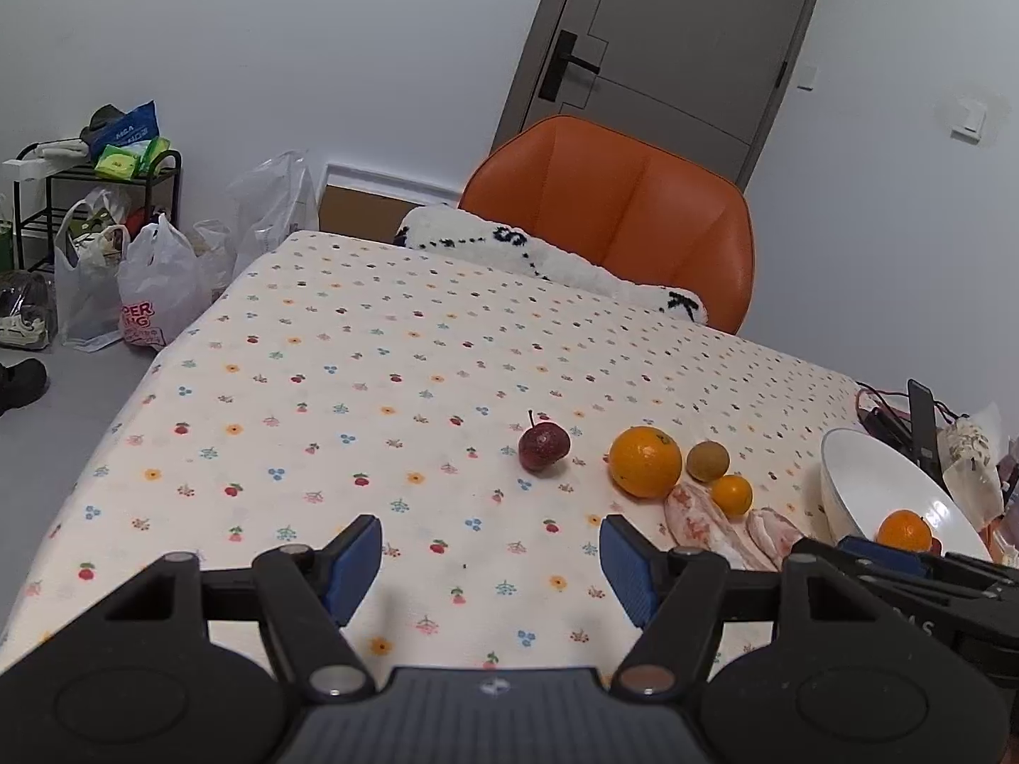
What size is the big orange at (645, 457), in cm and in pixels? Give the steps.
Real size ≈ 3.8 cm
Edge pixels: (645, 426), (645, 498)
Size in pixels = 498 − 426 = 72 px
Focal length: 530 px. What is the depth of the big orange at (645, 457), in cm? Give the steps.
Distance = focal length × real size / size in pixels = 530 × 3.8 / 72 = 28.0 cm
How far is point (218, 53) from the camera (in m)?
1.23
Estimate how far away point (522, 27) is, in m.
1.31
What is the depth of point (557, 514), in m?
0.25
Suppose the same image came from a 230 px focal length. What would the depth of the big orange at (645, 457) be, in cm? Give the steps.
Distance = focal length × real size / size in pixels = 230 × 3.8 / 72 = 12.1 cm
